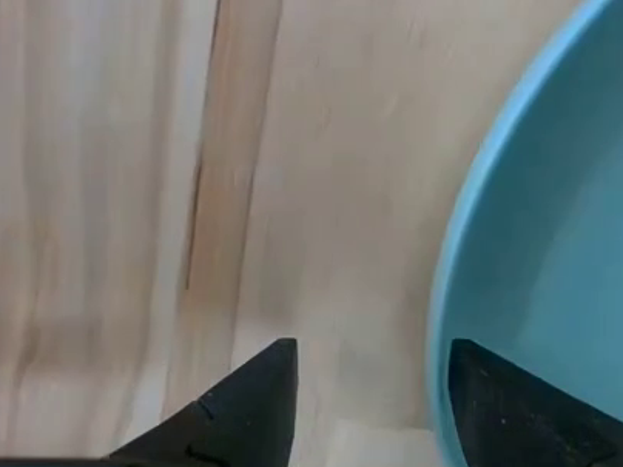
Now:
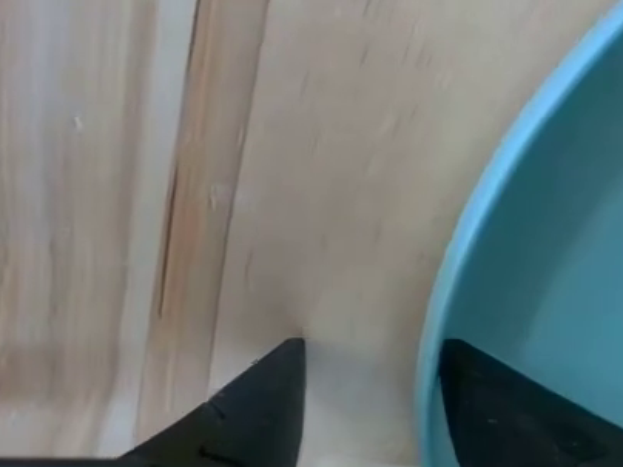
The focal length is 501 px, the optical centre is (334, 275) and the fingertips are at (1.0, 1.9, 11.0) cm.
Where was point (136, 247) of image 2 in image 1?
[165, 225]
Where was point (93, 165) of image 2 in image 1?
[125, 148]
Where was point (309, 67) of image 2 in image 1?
[320, 50]
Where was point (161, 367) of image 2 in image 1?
[188, 339]
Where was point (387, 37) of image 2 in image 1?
[390, 25]
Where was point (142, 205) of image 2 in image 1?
[171, 185]
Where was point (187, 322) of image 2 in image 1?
[212, 297]
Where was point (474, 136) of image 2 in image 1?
[470, 116]
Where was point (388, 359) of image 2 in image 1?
[399, 330]
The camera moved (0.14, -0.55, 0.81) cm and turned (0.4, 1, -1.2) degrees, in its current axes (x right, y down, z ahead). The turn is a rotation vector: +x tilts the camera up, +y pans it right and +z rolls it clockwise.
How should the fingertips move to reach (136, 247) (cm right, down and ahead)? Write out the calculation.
Match in image 1: (165, 225)
Lens distortion: small
Without the rotation = (165, 225) rotated by (-0.4, -1, 1.2) degrees = (156, 225)
Disparity in y = 225 − 247 = -22 px
Pixels from centre = 225 − 275 = -50 px
Depth = (focal length × move down − pixels from centre × move ahead) ÷ disparity = (501 × (-0.55) − (-50) × 0.81) ÷ (-22) = (-275.55 − (-40.5)) ÷ (-22) = -235.05 ÷ (-22) = 10.7 cm
Right of the camera = (x − centre x) × depth ÷ focal length = (136 − 334) × 10.7 ÷ 501 = -4.2 cm
Down from the camera = (y − centre y) × depth ÷ focal length = (247 − 275) × 10.7 ÷ 501 = -0.6 cm
Offset = (right, down, depth) − fingertips = (-4.2, -0.6, 10.7) − (1.0, 1.9, 11.0) = (-5.2, -2.5, -0.3) cm
Would the fingertips close on that exact spot? no
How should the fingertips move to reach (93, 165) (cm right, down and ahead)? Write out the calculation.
Match in image 1: (125, 148)
Lens distortion: small
Without the rotation = (125, 148) rotated by (-0.4, -1, 1.2) degrees = (118, 146)
Disparity in x = 118 − 93 = 25 px
Pixels from centre = 118 − 334 = -216 px
Depth = (focal length × move right − pixels from centre × move ahead) ÷ disparity = (501 × 0.14 − (-216) × 0.81) ÷ 25 = (70.14 − (-174.96)) ÷ 25 = 245.1 ÷ 25 = 9.8 cm
Right of the camera = (x − centre x) × depth ÷ focal length = (93 − 334) × 9.8 ÷ 501 = -4.7 cm
Down from the camera = (y − centre y) × depth ÷ focal length = (165 − 275) × 9.8 ÷ 501 = -2.2 cm
Offset = (right, down, depth) − fingertips = (-4.7, -2.2, 9.8) − (1.0, 1.9, 11.0) = (-5.7, -4.1, -1.2) cm
Would the fingertips close on that exact spot? no
